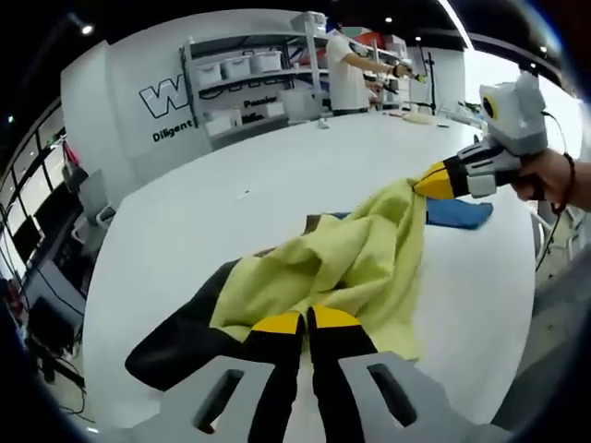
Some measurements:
1. What's the difference between how far the spot at pixel column 143, row 242 is and how far the pale yellow garment @ column 360, row 263 is from the camera? No need to be exact.
roughly 0.20 m
2. how far away is the spot at pixel column 167, row 341 from the dark template @ column 180, row 337
No need to be exact.
roughly 0.02 m
3. Is it the case that the dark template @ column 180, row 337 is closer to the camera than the person @ column 349, row 69?
yes
4. Estimate the distance from the camera to the spot at pixel column 184, row 219. No need to be exact.
roughly 0.39 m
5. i need the depth for the spot at pixel column 336, row 201
No need to be exact.
roughly 0.36 m
